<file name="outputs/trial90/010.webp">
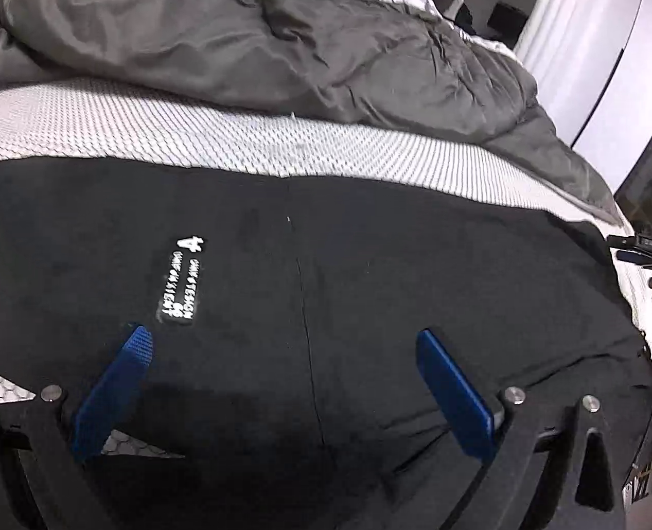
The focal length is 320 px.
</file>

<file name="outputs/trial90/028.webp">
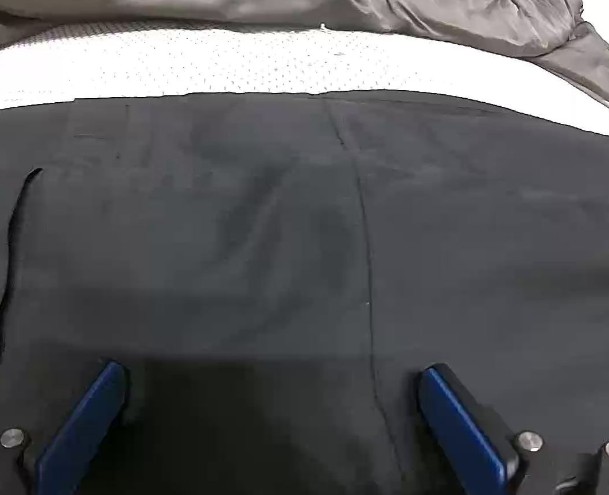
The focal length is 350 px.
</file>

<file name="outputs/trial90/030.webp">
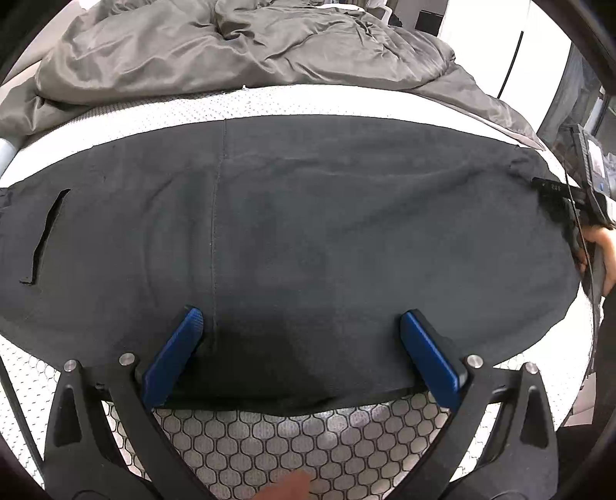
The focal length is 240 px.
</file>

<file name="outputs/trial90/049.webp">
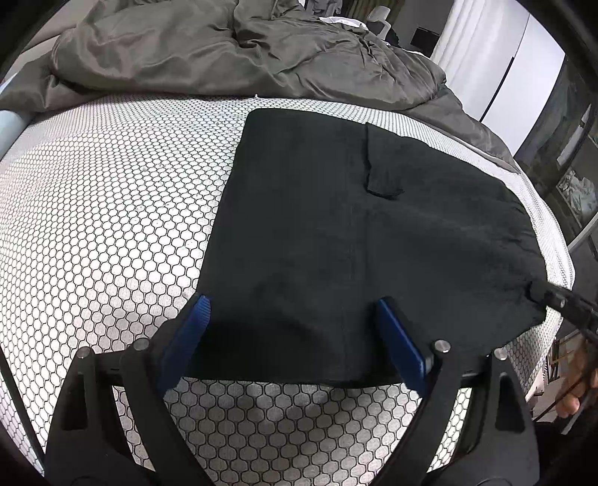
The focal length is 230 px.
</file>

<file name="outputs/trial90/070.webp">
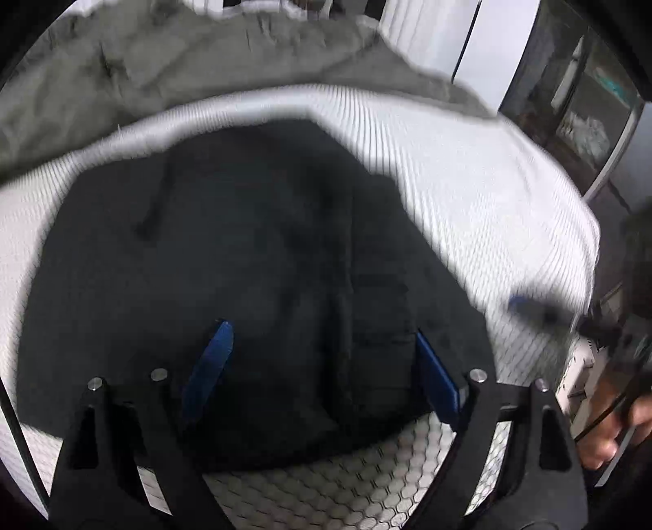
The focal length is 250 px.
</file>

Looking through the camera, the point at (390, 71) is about 41.8 cm away.
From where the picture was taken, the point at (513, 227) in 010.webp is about 35.9 cm away.
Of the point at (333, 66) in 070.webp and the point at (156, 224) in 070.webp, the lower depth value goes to the point at (156, 224) in 070.webp.
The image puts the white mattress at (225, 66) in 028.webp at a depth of 31.0 cm.
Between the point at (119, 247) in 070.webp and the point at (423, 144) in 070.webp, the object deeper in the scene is the point at (423, 144) in 070.webp.
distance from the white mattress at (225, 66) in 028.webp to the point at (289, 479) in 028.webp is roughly 33.8 cm
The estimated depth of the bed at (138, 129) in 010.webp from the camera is 30.2 cm.
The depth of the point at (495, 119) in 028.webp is 25.0 cm.
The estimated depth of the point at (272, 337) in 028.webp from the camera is 13.2 cm.
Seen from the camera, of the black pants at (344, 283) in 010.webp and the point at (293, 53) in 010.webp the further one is the point at (293, 53) in 010.webp.
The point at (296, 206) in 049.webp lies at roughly 15.7 cm from the camera.
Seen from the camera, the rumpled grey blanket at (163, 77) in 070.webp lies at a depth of 29.4 cm.
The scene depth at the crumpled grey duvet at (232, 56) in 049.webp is 32.0 cm.
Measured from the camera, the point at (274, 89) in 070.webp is 36.2 cm away.
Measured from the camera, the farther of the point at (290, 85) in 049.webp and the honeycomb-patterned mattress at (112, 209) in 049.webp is the point at (290, 85) in 049.webp.
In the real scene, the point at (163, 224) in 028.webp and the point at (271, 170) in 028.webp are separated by 6.2 cm, point to point.
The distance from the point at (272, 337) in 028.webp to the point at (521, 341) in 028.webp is 12.0 cm.
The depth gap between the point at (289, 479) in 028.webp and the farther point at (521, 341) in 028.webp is 4.2 cm.
